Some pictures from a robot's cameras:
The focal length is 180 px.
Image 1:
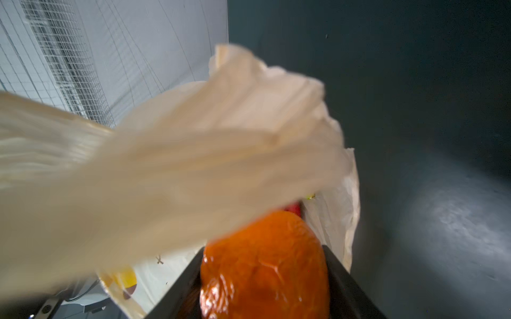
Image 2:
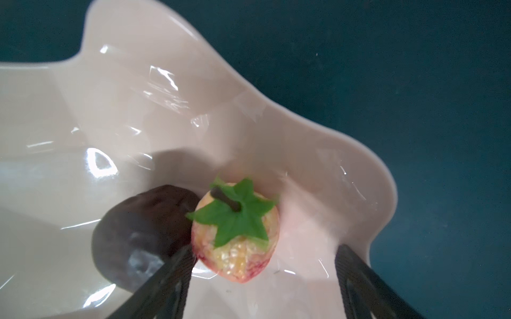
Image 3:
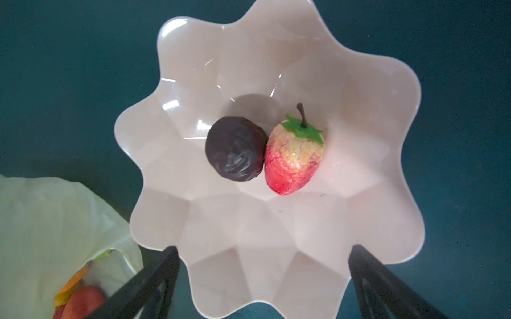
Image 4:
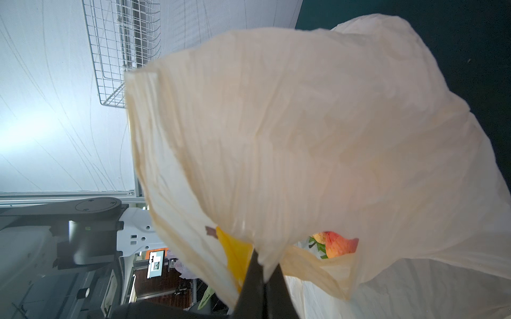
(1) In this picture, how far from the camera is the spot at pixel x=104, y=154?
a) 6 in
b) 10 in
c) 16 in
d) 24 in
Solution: d
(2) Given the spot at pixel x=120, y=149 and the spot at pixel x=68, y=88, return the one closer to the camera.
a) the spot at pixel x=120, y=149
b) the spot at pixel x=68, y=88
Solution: b
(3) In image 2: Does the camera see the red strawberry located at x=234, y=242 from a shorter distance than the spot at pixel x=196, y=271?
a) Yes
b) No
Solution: a
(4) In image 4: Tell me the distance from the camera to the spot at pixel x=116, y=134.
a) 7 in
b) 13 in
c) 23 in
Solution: c
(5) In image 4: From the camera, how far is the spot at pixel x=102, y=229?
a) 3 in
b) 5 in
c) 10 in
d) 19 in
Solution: c
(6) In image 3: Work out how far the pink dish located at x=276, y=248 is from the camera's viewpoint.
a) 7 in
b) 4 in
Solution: a
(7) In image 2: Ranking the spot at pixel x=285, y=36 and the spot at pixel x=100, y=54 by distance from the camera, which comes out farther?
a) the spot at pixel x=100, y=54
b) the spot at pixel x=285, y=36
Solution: b
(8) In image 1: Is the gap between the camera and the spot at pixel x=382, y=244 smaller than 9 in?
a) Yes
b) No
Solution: a
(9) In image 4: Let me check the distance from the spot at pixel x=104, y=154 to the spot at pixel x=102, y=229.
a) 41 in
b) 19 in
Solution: b
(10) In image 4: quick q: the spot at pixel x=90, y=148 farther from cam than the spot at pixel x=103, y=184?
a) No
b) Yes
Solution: a
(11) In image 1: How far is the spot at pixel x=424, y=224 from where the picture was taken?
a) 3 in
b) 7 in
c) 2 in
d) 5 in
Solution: d
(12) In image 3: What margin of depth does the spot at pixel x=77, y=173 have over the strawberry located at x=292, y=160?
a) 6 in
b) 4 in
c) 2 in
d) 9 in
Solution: a
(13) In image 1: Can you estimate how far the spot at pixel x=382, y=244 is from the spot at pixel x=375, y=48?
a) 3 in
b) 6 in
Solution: b
